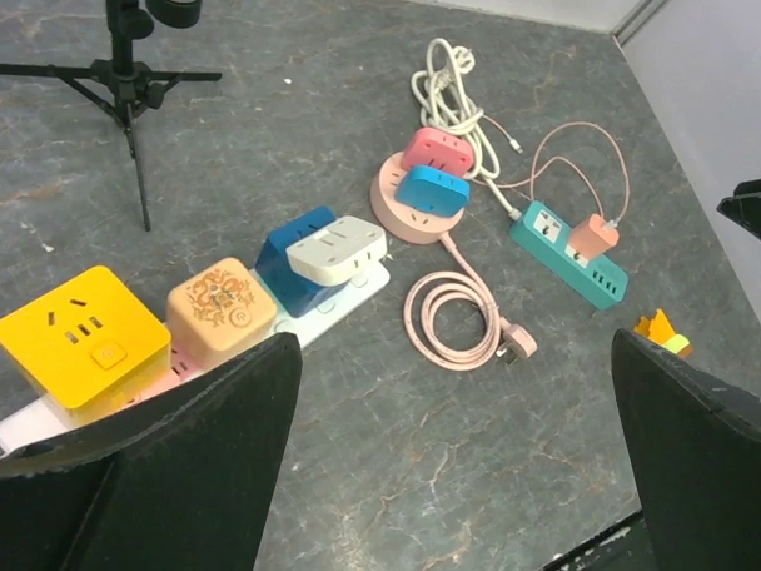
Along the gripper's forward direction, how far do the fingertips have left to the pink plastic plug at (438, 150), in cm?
36.1cm.
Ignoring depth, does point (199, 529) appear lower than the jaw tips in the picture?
Yes.
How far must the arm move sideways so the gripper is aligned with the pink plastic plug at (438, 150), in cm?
Left: 1.7cm.
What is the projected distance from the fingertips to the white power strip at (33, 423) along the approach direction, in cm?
6.5cm.
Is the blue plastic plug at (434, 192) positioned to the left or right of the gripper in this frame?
Left.
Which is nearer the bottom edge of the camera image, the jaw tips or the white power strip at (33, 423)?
The white power strip at (33, 423).
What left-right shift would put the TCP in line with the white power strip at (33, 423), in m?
Left: 0.272m.
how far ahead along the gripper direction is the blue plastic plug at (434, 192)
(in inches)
12.4in.
